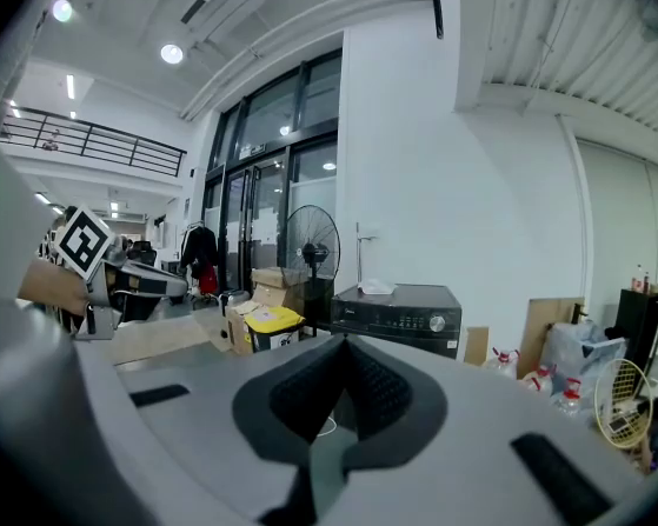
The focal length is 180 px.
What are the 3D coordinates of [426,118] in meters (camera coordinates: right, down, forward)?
(0.885, -1.337, 1.190)

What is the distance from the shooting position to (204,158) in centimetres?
343.5

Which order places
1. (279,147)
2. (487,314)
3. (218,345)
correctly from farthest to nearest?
(279,147) > (218,345) > (487,314)

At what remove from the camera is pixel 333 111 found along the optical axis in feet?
6.659

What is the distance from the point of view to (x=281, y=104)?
2557mm

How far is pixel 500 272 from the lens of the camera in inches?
40.66

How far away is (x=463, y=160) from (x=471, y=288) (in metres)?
1.073

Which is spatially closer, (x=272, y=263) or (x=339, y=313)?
(x=339, y=313)

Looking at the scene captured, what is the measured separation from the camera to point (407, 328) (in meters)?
0.699

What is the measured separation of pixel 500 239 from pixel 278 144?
301.9 cm

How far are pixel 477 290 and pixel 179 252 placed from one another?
551.6 cm

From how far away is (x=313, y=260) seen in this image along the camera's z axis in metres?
1.530

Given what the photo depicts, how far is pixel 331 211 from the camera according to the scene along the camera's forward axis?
2.064m

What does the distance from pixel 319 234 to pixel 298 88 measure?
9.255 feet

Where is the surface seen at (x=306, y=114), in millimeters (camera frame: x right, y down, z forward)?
(-403, -2335, 2281)

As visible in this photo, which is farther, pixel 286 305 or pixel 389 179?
pixel 286 305

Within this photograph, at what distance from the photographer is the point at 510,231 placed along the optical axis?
973 millimetres

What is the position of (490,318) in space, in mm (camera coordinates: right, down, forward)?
(1282, 477, 1083)

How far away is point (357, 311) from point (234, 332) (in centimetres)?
142.9

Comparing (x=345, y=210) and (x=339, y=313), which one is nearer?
(x=339, y=313)

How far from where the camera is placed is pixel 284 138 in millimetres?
2308

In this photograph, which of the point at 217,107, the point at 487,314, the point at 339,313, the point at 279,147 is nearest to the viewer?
the point at 339,313

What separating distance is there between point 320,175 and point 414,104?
1395mm
